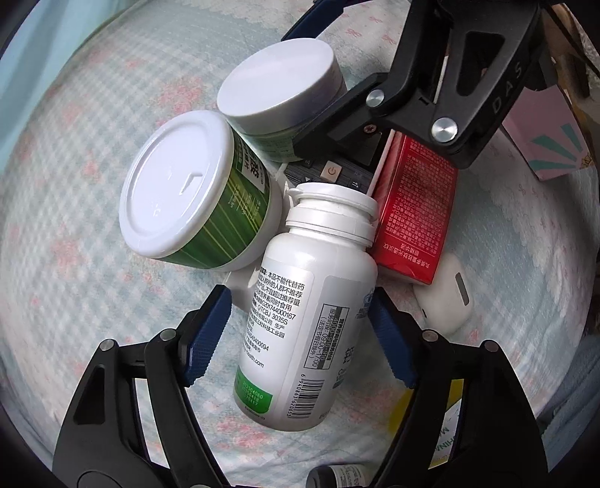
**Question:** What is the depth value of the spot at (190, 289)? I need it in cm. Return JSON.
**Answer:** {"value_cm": 10.6}

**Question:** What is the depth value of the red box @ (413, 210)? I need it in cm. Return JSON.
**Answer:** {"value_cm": 9.3}

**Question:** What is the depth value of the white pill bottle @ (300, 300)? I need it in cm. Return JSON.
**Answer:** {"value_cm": 7.0}

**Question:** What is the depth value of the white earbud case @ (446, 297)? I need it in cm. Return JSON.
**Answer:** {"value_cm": 10.8}

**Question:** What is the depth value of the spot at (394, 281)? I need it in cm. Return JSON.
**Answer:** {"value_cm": 11.5}

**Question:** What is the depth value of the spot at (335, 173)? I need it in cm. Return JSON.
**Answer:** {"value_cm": 10.6}

